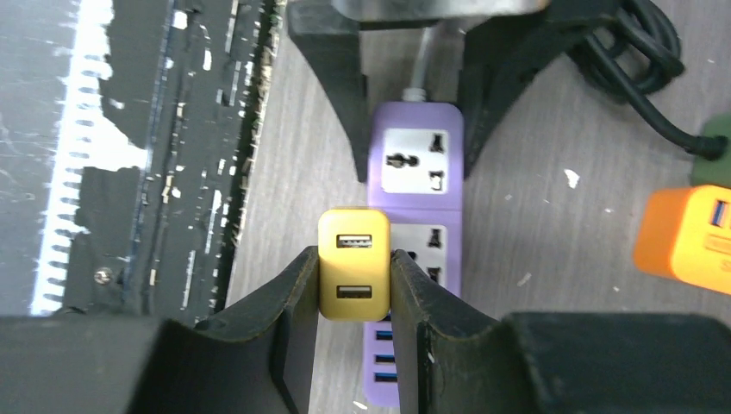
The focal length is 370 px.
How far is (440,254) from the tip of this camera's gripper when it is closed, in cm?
6.1

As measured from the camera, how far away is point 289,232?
0.765 feet

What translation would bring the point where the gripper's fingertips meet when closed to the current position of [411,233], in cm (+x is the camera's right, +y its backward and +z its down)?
(2.9, -4.3, -0.7)

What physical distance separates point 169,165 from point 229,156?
41mm

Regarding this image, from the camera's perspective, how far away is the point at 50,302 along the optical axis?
0.249 meters

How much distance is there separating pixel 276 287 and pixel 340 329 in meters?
0.139

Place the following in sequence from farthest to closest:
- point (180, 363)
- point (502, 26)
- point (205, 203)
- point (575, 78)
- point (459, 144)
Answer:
point (205, 203) → point (575, 78) → point (459, 144) → point (502, 26) → point (180, 363)

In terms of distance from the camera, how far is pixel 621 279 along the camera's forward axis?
209mm

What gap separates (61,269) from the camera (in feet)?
0.815

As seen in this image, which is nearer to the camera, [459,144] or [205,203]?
[459,144]

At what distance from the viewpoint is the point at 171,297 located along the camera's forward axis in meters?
0.241

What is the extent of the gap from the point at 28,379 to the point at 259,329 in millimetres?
42

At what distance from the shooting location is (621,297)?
0.209 meters

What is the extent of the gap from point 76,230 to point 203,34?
0.510ft

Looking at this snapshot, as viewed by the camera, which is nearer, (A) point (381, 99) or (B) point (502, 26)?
(B) point (502, 26)

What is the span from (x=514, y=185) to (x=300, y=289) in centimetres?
16.2

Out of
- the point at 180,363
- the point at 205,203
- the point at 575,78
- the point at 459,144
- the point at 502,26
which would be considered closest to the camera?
the point at 180,363

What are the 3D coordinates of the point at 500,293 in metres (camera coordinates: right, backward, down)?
(0.082, -0.217, 0.048)

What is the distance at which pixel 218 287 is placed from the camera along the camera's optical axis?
238 millimetres

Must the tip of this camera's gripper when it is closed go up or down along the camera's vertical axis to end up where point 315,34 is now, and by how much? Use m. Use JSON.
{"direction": "up", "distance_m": 0.071}

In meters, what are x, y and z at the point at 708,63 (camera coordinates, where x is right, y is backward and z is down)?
(0.193, -0.205, -0.082)

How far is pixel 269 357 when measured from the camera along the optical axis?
0.217 feet

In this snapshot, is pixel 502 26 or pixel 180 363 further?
pixel 502 26

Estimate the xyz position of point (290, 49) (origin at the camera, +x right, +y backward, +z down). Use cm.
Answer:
(-4.4, -23.5, -10.2)

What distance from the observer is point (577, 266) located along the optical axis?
8.36 inches

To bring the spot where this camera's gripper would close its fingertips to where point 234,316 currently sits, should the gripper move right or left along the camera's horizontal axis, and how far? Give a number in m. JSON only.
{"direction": "left", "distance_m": 0.024}

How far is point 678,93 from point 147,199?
32.5cm
